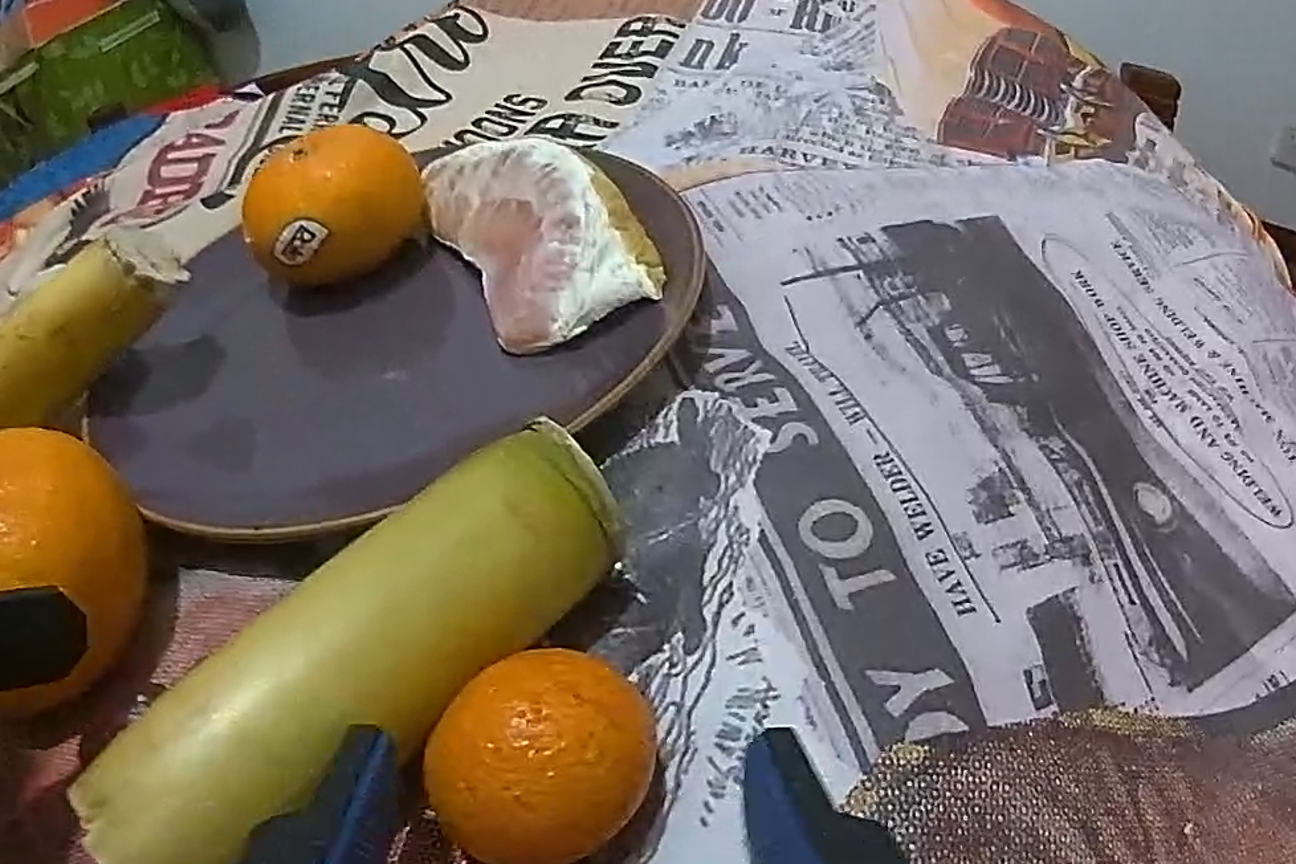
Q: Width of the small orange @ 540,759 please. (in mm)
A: 33 mm
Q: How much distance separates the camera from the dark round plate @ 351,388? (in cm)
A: 22.5 cm
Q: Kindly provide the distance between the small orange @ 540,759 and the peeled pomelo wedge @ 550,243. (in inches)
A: 6.3 in
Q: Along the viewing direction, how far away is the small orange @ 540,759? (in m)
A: 0.116 m
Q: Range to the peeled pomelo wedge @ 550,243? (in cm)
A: 22.3 cm
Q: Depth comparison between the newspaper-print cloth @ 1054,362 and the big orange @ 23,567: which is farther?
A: the newspaper-print cloth
